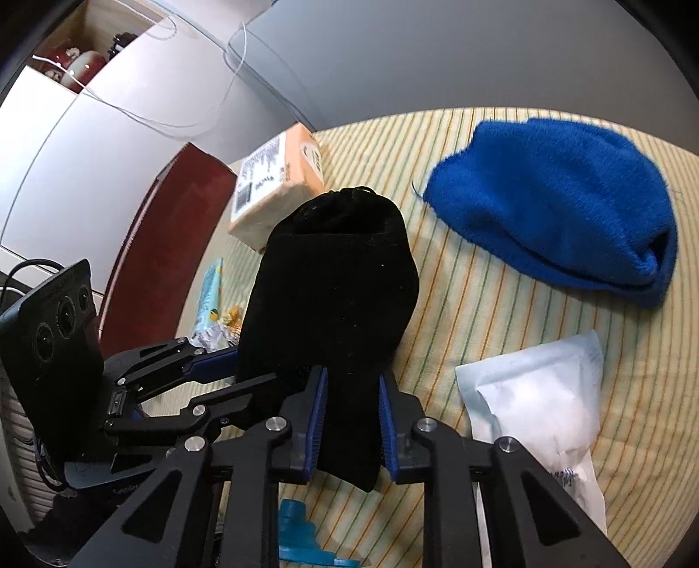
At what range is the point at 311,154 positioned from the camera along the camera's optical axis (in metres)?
0.212

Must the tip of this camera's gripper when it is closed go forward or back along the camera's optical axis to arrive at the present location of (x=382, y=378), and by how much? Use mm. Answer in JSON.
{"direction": "back", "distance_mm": 21}

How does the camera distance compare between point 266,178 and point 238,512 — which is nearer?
point 238,512

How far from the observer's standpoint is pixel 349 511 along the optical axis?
0.411 feet

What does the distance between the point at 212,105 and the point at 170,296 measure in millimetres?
469

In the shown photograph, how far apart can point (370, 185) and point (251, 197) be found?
9.8 centimetres

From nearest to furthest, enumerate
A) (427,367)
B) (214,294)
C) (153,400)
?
(427,367) < (214,294) < (153,400)

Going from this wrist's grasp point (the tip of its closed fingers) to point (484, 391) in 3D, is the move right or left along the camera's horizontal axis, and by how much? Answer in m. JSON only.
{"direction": "right", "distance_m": 0.058}

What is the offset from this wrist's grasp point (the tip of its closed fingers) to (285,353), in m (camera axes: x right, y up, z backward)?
(-0.034, 0.012, 0.000)

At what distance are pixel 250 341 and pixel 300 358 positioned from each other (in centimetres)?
3.5

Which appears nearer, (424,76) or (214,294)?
(214,294)

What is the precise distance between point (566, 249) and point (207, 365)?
0.200 metres

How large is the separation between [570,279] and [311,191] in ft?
0.582

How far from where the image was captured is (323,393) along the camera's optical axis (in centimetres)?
9.9

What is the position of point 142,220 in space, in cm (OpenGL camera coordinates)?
(-25.2, 10.0, -24.0)

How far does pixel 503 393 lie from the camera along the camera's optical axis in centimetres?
10.0

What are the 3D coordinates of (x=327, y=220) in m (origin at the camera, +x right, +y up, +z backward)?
(-0.012, 0.041, -0.128)

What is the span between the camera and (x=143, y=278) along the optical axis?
0.255 meters

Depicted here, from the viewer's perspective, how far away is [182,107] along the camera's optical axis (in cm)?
37.5

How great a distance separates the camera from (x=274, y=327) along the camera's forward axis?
13.3 centimetres

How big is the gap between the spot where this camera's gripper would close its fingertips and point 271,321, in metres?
0.051

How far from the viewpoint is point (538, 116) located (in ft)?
0.438

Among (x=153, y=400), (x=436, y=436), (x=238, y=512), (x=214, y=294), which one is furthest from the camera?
(x=153, y=400)

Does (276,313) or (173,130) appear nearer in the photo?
(276,313)

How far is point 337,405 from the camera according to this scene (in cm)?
11.6

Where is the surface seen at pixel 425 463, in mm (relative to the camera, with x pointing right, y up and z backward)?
(20, -44, -64)

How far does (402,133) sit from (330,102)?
504mm
